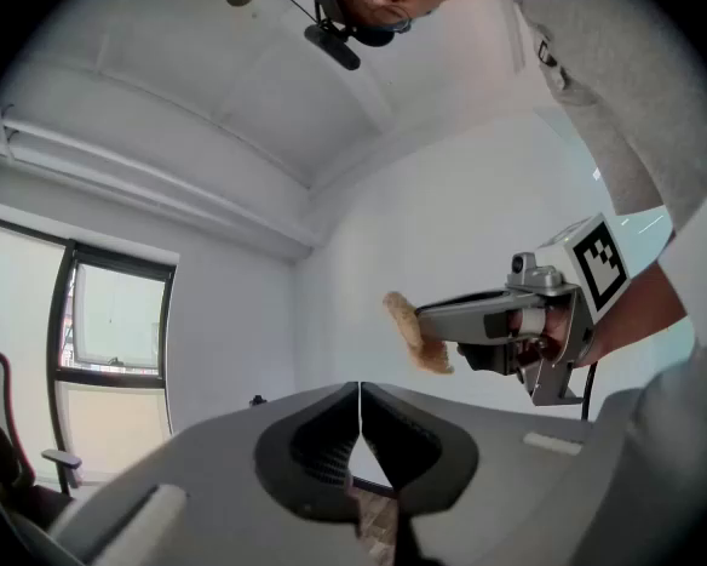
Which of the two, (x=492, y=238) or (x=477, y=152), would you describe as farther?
(x=477, y=152)

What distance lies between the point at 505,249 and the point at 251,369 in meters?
1.906

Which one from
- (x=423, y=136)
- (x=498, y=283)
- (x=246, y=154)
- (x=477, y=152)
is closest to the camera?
(x=498, y=283)

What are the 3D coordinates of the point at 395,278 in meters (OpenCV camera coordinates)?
(0.276, -0.033, 1.188)

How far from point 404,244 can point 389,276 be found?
24.9 centimetres

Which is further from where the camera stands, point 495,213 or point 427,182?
point 427,182

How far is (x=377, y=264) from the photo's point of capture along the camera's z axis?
4.255 ft

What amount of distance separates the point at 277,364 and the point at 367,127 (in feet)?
8.465

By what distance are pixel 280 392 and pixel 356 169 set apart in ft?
7.388

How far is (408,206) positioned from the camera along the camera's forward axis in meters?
1.260

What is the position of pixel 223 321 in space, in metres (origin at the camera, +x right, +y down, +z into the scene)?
(-0.986, 0.284, 1.200)

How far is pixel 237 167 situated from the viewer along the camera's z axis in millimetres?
1482

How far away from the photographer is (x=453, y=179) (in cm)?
109.1

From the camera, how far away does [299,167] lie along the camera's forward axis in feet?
7.055

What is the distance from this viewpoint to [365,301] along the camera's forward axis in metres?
1.284

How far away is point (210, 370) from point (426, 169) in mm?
2175

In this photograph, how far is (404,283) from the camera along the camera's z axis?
1139 millimetres

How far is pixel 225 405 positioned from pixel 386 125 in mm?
2853

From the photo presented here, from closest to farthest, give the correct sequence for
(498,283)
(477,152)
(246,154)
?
(498,283)
(477,152)
(246,154)

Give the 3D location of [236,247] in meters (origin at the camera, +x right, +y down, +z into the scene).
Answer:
(-1.020, -0.315, 1.440)

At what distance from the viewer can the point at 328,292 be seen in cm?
150.7

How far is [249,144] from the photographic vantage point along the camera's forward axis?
161.5 centimetres
